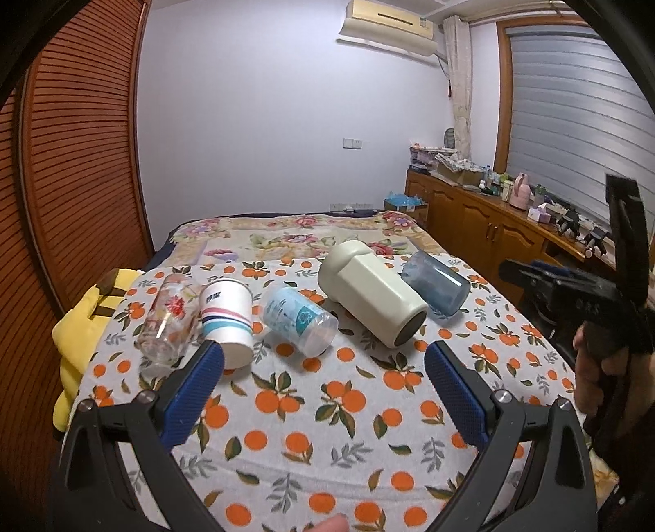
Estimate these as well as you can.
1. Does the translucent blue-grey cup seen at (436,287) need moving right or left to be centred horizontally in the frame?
left
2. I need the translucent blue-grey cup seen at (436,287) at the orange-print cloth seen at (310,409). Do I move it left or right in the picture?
left
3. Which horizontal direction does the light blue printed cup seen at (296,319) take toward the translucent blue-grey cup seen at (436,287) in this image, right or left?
right
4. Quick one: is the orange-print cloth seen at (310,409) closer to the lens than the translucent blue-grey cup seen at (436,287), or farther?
closer
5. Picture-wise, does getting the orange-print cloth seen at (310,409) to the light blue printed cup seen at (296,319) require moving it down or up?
up
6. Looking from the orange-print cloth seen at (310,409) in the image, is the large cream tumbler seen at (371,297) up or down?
up
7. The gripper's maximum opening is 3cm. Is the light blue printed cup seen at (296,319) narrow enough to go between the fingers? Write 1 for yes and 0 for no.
0
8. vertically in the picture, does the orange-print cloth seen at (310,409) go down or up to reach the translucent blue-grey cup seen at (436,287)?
up
